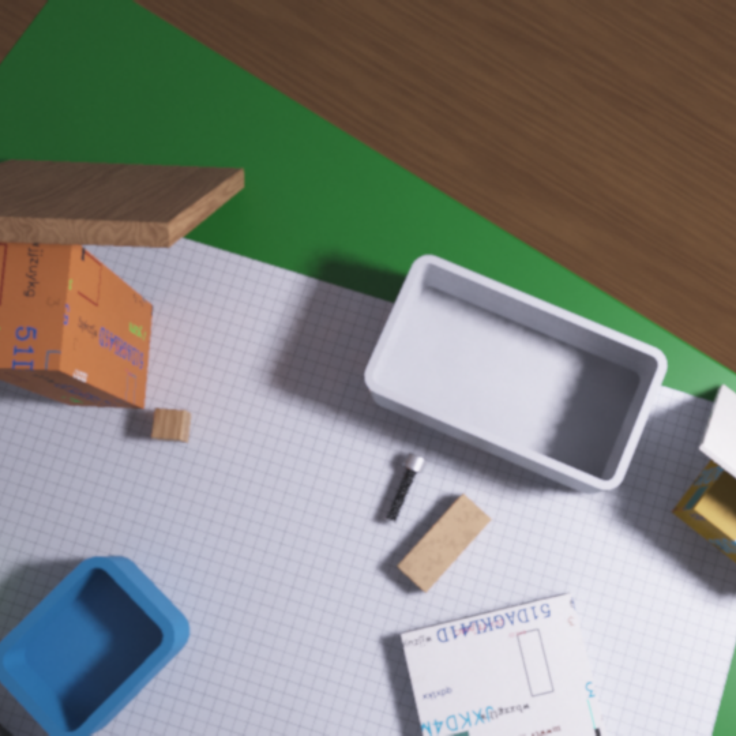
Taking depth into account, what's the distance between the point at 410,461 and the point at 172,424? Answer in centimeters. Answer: 16.6
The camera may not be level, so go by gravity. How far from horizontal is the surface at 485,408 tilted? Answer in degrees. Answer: 0
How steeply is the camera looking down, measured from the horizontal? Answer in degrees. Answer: 80
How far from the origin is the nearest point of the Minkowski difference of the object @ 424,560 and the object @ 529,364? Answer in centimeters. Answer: 3.4
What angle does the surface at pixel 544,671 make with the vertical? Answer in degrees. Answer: 90
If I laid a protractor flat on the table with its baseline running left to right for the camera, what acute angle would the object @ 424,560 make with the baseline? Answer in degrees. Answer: 47
